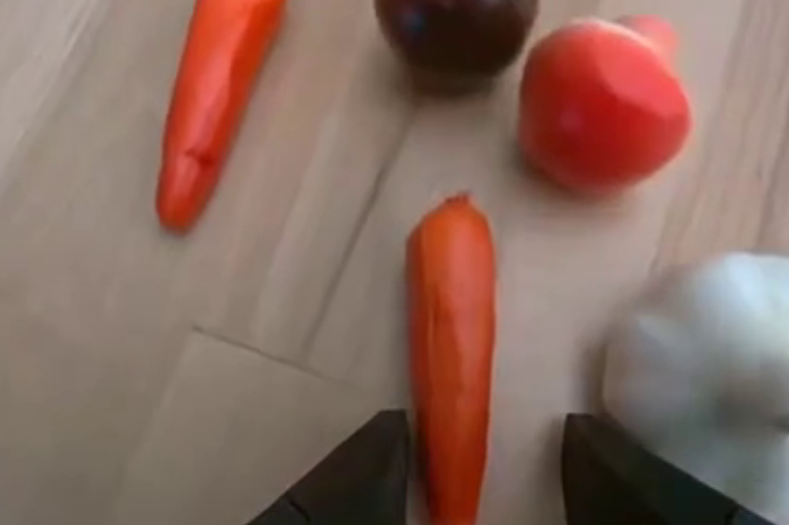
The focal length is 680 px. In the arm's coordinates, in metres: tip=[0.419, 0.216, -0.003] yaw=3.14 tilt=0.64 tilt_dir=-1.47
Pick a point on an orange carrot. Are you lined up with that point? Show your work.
Orange carrot: pixel (243, 34)
Where the gripper would land if lowered vertically: (496, 440)
Error right in the image ≈ -0.041 m
Error up in the image ≈ 0.068 m
Image right, in the arm's axes = (cos(yaw), sin(yaw)) = (cos(3.14), sin(3.14)) = (-1.000, 0.002)
Image up, in the arm's axes = (-sin(yaw), cos(yaw)) = (-0.002, -1.000)
Move = error right × image right + error up × image up = -0.041 × (-1.000, 0.002) + 0.068 × (-0.002, -1.000) = (0.041, -0.068) m
New position = tip + move = (0.419, 0.216) + (0.041, -0.068) = (0.460, 0.148) m
Length of the move = √(0.041² + (-0.068)²) = 0.079 m
Lined up (within 0.02 m)? 0.079 ≥ 0.02, so no
